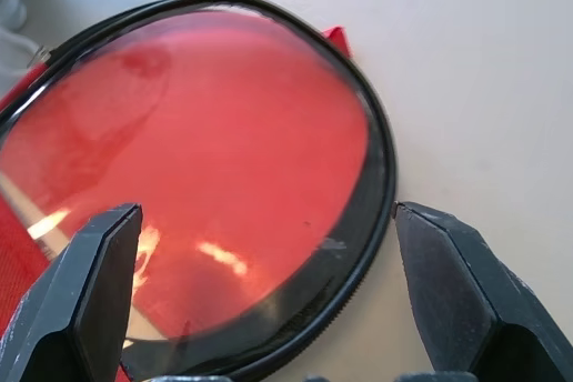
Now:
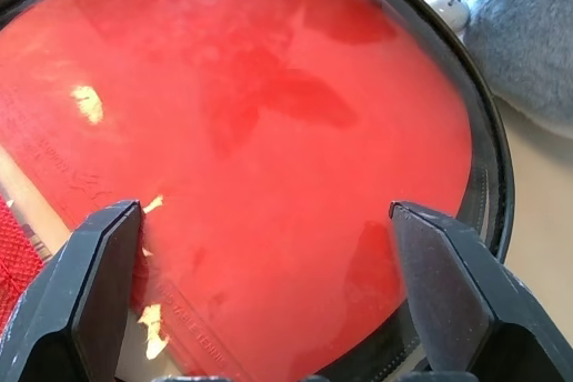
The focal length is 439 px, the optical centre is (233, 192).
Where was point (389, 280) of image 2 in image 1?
[292, 247]
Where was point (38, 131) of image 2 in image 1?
[39, 179]
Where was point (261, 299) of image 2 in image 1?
[199, 271]
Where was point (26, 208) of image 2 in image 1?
[35, 230]
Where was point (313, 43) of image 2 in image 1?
[227, 89]
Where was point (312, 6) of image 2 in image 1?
[224, 62]
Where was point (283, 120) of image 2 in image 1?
[207, 146]
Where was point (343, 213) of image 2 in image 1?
[255, 205]
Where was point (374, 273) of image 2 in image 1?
[281, 243]
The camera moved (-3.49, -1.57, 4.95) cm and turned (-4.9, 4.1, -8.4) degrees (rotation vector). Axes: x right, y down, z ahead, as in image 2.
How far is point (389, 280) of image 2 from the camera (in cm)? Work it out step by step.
Match in image 1: (292, 247)
Lens distortion: small
With the camera's turn undone = (292, 247) rotated by (4.9, -4.1, 8.4) degrees = (254, 215)
Disparity in x = 254 - 389 = -135 px
Pixels from centre = 254 - 233 = 21 px
Depth = (focal length × move right - pixels from centre × move ahead) / disparity = (439 × (-3.49) - 21 × 4.95) / (-135) = (-1532.11 - 103.95) / (-135) = -1636.06 / (-135) = 12.1 cm
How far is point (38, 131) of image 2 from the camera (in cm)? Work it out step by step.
Match in image 1: (39, 179)
Lens distortion: small
With the camera's turn undone = (39, 179) rotated by (4.9, -4.1, 8.4) degrees = (5, 108)
Disparity in x = 5 - 38 = -33 px
Pixels from centre = 5 - 233 = -228 px
Depth = (focal length × move right - pixels from centre × move ahead) / disparity = (439 × (-3.49) - (-228) × 4.95) / (-33) = (-1532.11 - (-1128.6)) / (-33) = -403.51 / (-33) = 12.2 cm
